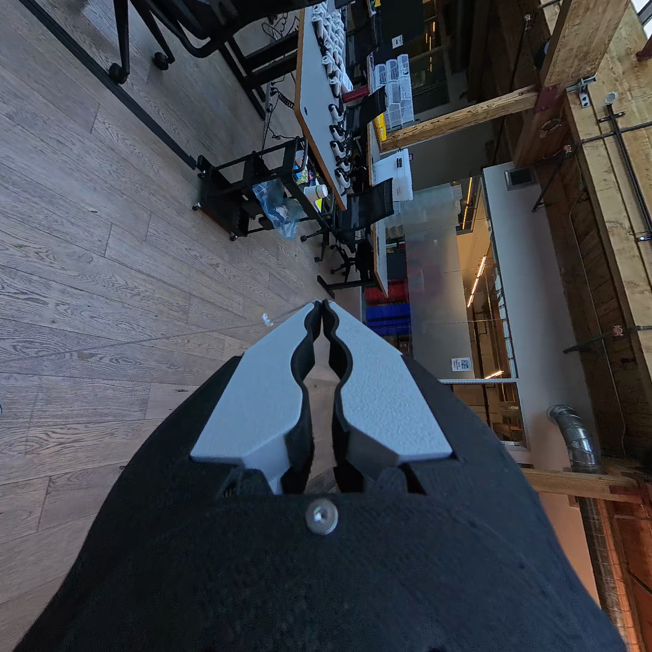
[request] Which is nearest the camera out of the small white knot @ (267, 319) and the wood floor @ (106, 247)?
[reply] the wood floor
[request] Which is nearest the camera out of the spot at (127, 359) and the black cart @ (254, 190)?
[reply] the spot at (127, 359)
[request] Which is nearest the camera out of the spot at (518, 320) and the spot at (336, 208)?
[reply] the spot at (336, 208)
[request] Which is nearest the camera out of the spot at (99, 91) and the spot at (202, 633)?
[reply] the spot at (202, 633)
